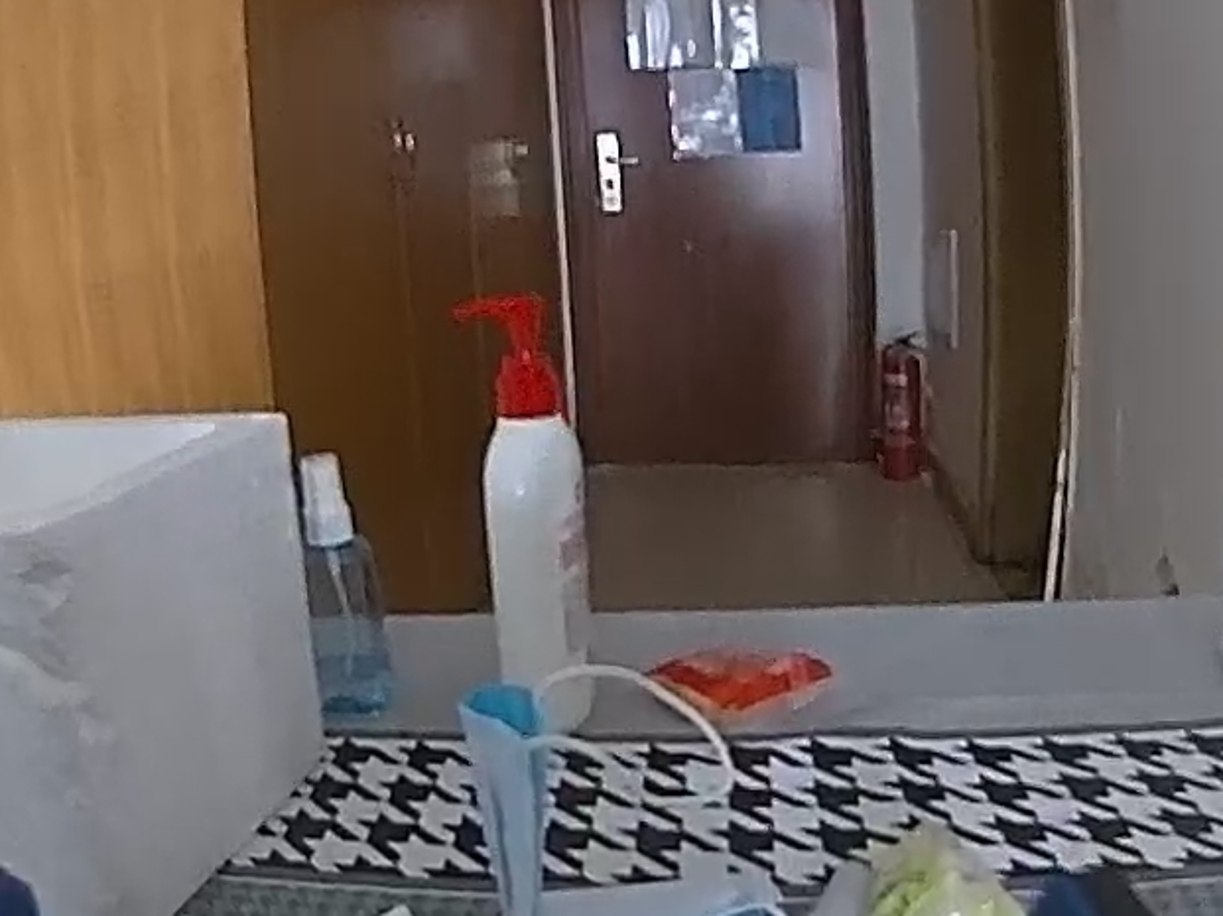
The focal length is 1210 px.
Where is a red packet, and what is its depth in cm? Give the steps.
Location: (739, 678)
Endpoints: (662, 684), (826, 684)
Apparent size = 826 - 662 = 164 px
Physical size ≈ 7.6 cm
Depth = focal length × physical size / apparent size = 1210 × 7.6 / 164 = 56.1 cm
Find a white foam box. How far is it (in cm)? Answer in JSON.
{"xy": [36, 686], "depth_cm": 36.7}
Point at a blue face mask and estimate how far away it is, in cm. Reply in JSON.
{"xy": [601, 915], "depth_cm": 39.2}
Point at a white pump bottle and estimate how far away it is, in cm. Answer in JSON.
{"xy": [536, 526], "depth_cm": 51.9}
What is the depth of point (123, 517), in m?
0.392
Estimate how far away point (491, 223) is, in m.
2.987
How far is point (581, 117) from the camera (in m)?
3.828
